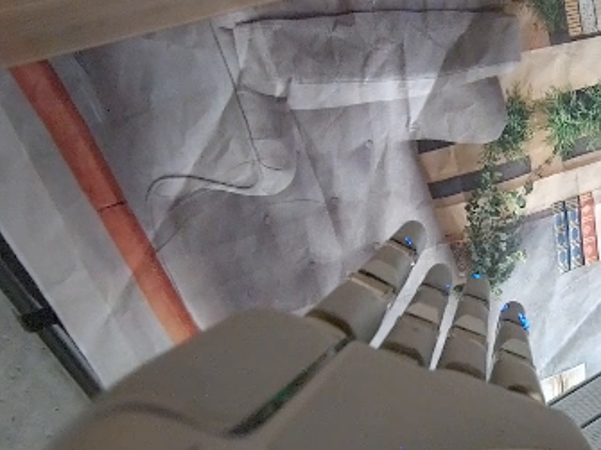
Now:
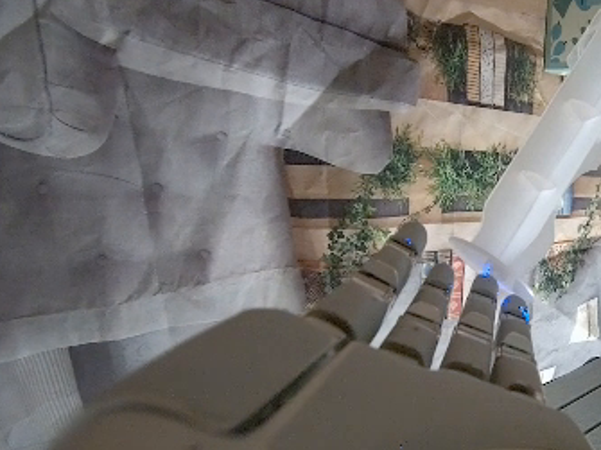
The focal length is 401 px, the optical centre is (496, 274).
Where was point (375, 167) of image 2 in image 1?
[494, 134]
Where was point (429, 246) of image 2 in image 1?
[555, 199]
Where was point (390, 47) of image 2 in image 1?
[486, 11]
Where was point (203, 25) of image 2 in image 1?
[337, 53]
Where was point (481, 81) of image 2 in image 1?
[581, 10]
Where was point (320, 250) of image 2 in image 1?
[461, 222]
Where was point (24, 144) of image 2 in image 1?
[249, 190]
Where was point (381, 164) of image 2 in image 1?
[498, 129]
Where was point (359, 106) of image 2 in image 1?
[470, 80]
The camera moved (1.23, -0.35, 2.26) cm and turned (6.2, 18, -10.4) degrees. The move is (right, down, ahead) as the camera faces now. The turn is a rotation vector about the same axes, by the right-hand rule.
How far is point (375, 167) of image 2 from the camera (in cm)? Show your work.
In image 1: (494, 134)
Lens distortion: small, but non-square pixels can throw off triangulation
Depth by eye ≈ 66.9 cm
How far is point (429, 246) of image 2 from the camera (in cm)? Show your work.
In image 1: (555, 199)
Lens distortion: small
Without the rotation = (555, 199) rotated by (-6.2, -18, 10.4) degrees = (437, 244)
Disparity in x = 437 - 429 = 8 px, too small to triangulate
Depth by eye ≈ 77.5 cm
